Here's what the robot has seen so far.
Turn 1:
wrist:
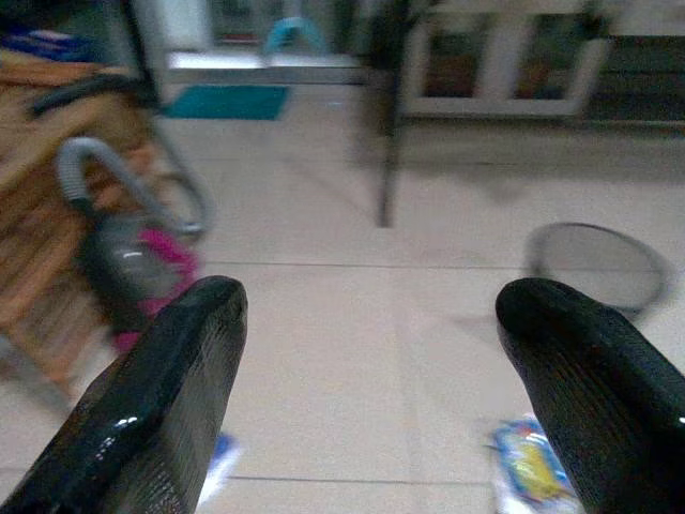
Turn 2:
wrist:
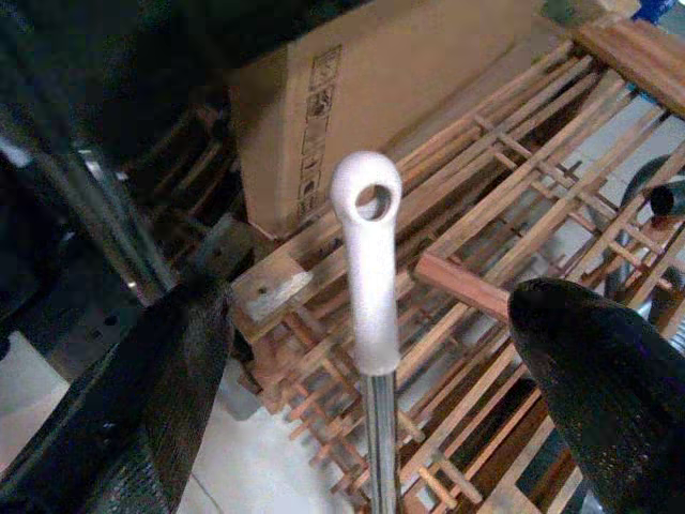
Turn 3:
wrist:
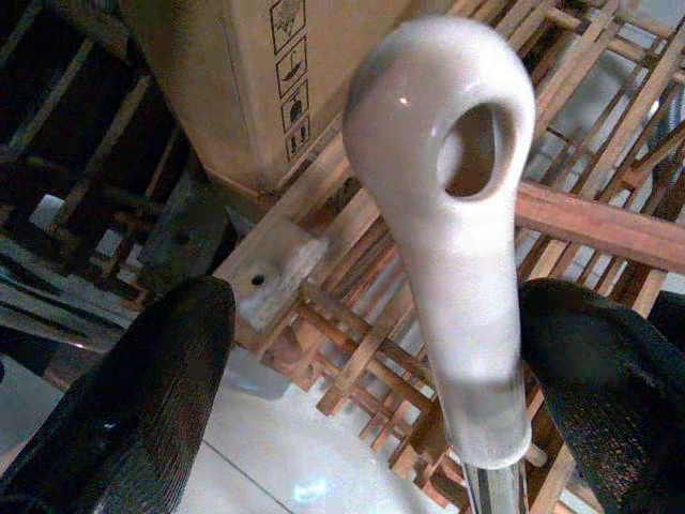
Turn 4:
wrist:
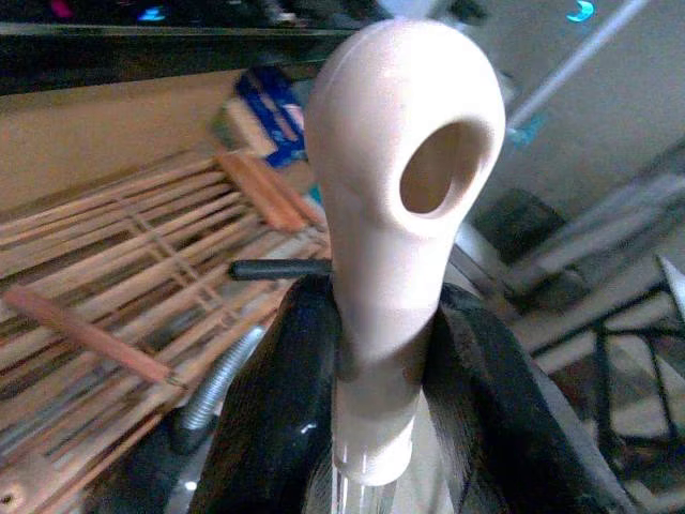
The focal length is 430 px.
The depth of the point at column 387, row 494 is 12 cm.
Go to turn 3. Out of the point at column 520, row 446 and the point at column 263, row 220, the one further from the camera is the point at column 263, row 220.
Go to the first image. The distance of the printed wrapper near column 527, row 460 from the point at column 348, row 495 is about 32 cm.
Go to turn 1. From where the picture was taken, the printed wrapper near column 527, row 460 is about 74 cm away.
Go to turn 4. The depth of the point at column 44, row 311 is 43 cm.
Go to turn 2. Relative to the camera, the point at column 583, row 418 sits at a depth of 7 cm.
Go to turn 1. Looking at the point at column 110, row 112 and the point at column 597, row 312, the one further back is the point at column 110, row 112.
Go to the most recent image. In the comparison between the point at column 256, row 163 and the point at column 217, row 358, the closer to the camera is the point at column 217, row 358.
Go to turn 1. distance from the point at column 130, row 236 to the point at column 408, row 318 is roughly 62 cm
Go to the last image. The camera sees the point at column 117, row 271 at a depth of 51 cm.
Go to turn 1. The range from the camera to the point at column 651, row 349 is 7 cm.
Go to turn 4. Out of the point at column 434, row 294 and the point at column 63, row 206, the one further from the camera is the point at column 63, row 206.
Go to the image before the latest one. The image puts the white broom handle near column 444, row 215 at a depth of 6 cm.
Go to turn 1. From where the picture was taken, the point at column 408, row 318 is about 100 cm away.
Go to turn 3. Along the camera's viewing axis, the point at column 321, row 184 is 20 cm out.
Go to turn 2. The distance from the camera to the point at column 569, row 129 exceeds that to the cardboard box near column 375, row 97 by 12 cm.
